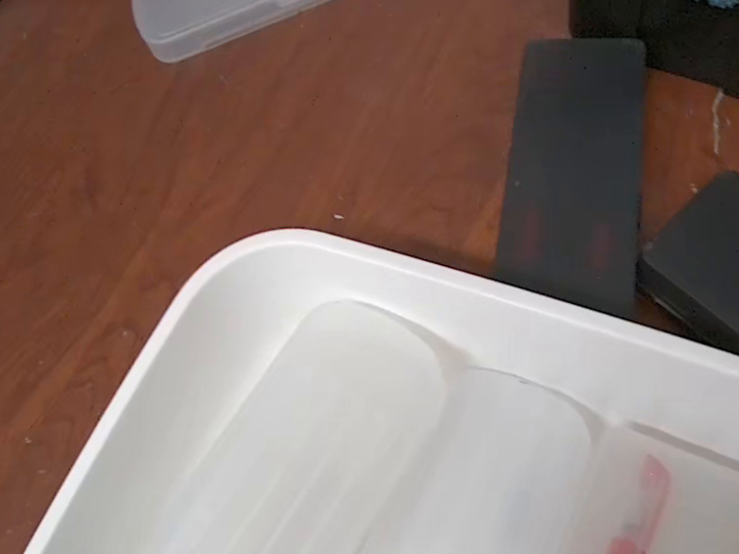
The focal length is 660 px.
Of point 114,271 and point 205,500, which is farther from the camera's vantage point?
point 114,271

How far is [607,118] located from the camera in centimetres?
36.0

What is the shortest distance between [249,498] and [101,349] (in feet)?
0.506

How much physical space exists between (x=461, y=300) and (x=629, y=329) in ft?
0.225

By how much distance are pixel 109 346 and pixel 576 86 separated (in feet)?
0.972

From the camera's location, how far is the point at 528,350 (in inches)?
10.93

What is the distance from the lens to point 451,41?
44.9cm

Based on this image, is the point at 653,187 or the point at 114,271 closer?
the point at 653,187

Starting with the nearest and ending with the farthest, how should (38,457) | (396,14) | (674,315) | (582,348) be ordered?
(582,348) → (674,315) → (38,457) → (396,14)

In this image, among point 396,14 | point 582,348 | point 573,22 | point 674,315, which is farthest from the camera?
point 396,14

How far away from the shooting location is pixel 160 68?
49.0 centimetres

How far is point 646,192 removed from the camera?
1.170 feet

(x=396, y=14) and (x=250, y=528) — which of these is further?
(x=396, y=14)

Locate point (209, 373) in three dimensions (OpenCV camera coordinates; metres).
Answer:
(-0.074, 0.044, 0.308)

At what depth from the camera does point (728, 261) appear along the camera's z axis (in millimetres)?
303

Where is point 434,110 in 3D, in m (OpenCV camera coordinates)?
(0.041, -0.092, 0.421)

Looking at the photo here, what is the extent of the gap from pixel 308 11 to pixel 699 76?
26.3 centimetres

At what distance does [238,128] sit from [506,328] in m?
0.245

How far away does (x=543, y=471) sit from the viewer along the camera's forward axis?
0.270 m

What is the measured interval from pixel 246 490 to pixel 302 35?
30.9 centimetres

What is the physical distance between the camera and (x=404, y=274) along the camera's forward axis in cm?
28.1

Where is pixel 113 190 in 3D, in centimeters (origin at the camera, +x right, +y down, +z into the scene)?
(-16.2, -4.8, 44.0)

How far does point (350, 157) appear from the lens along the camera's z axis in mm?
414
